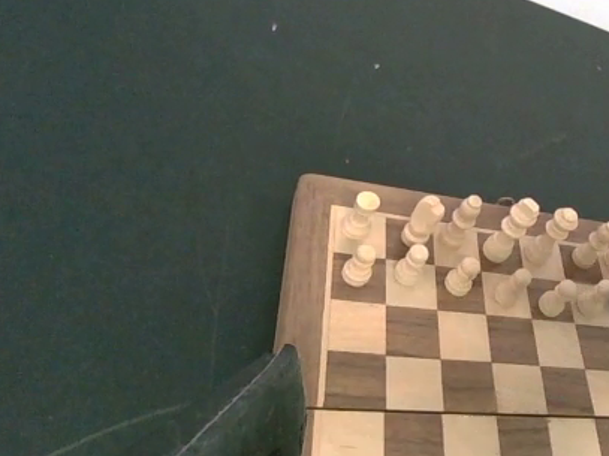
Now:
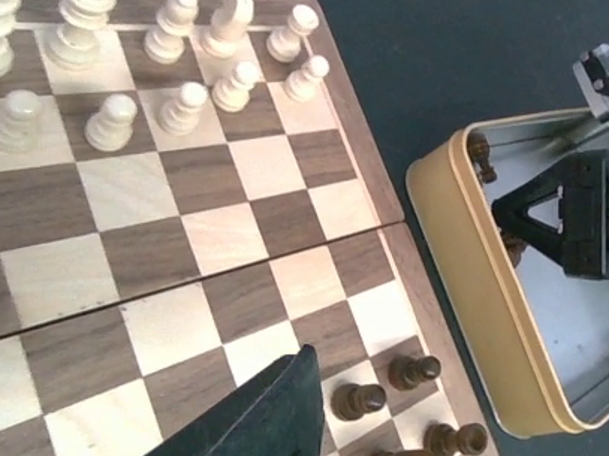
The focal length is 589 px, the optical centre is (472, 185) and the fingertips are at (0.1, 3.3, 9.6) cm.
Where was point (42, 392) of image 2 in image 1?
out of view
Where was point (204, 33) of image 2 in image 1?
out of view
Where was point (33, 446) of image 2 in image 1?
out of view
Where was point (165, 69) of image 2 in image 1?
[581, 272]
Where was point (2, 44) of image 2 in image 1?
[512, 242]
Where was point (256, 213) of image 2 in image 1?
out of view
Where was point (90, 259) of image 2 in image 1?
[534, 382]
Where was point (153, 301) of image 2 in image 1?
[565, 422]
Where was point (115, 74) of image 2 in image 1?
[556, 270]
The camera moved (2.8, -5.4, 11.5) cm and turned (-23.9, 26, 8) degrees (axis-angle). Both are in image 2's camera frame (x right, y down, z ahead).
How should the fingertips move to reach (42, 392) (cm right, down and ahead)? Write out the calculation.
Match in image 1: out of view, so can't triangulate
Estimated depth ≈ 19.4 cm
Right of the camera ≈ -14.4 cm
Down from the camera ≈ 6.9 cm
From the fingertips = (right, down, depth) - fingertips = (-14.4, 6.9, 19.4) - (0.1, 3.3, 9.6) = (-14.5, 3.6, 9.8) cm
Between the fingers? no
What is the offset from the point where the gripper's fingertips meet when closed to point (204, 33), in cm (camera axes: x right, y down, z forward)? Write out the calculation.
Match in image 1: out of view, so can't triangulate
Estimated depth ≈ 27.8 cm
Right of the camera ≈ -12.8 cm
Down from the camera ≈ -7.2 cm
From the fingertips = (right, down, depth) - fingertips = (-12.8, -7.2, 27.8) - (0.1, 3.3, 9.6) = (-12.9, -10.5, 18.2) cm
Between the fingers? no
